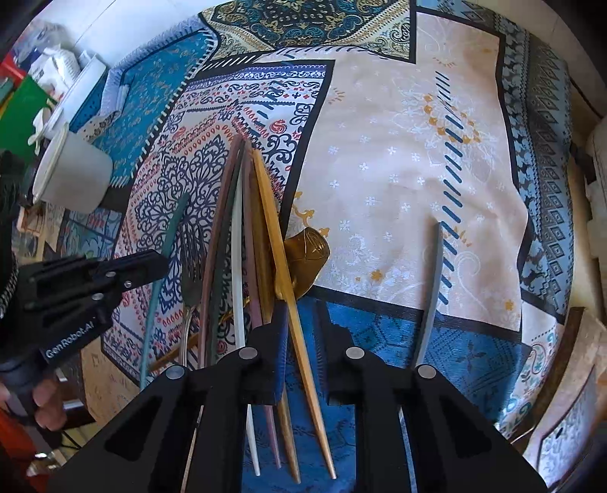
What distance is there between the surface at <165, 313> and the yellow chopstick located at <283, 258>? Use a full sentence.

The surface at <165, 313> and the yellow chopstick located at <283, 258> are 109mm apart.

whether the surface at <396, 92> is farther from the viewer than the lone grey chopstick located at <436, 288>

Yes

Estimate how far from the lens the yellow chopstick located at <283, 258> is. Tell me briefly.

The yellow chopstick located at <283, 258> sits 126mm from the camera.

Where along the depth axis is the gold spoon located at <307, 254>, counting from the camera? Tell me briefly.

The depth of the gold spoon located at <307, 254> is 123mm.

For this image, determine the depth of the surface at <263, 400>. Tell me briefly.

The surface at <263, 400> is at a depth of 64mm.

Could you estimate how far the surface at <459, 189> is from the camera? Tell me briefly.

From the lens, the surface at <459, 189> is about 122mm away.

how far is the lone grey chopstick located at <436, 288> from the surface at <459, 189> in real life
Use a full sentence.

The distance of the surface at <459, 189> from the lone grey chopstick located at <436, 288> is about 67mm.

Please give distance of the gold spoon located at <307, 254> from the surface at <396, 92>. Use a full sentence.

Taking depth into account, the gold spoon located at <307, 254> and the surface at <396, 92> are 148mm apart.

